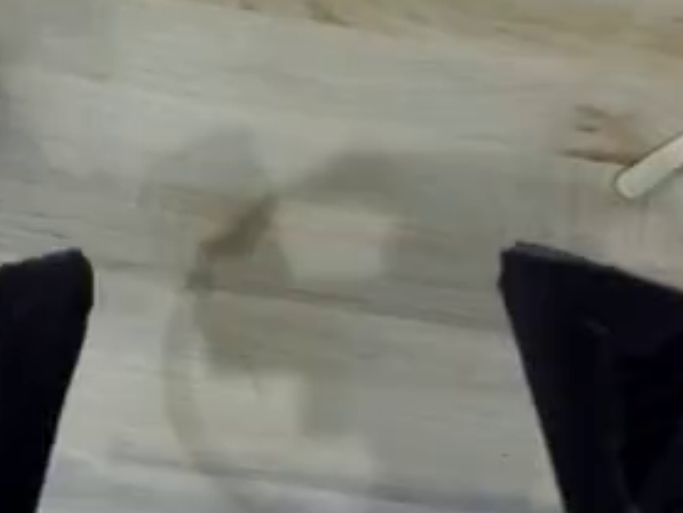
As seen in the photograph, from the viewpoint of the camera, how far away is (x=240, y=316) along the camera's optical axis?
439mm

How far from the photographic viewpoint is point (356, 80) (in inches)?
17.25

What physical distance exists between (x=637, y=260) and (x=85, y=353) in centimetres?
27.4

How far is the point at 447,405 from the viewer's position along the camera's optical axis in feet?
1.474

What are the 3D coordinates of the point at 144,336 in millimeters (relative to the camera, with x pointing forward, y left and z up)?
(435, 96, -39)

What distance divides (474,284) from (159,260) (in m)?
0.154

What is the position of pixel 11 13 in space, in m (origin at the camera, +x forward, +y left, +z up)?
(0.423, 0.160, 0.118)

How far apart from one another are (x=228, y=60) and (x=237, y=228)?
0.269ft

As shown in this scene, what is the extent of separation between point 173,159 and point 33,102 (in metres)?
0.073

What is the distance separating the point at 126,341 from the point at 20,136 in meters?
0.112

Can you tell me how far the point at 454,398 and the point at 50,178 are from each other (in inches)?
8.81

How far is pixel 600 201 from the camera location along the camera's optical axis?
451mm

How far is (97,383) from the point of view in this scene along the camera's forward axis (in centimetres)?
43.4

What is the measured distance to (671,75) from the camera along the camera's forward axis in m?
0.451

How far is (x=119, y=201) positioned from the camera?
43.1 cm

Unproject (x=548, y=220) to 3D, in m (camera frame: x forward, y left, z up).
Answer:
(0.449, -0.101, 0.018)

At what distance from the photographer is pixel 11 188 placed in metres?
0.427

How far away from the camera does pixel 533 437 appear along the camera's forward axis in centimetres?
45.3
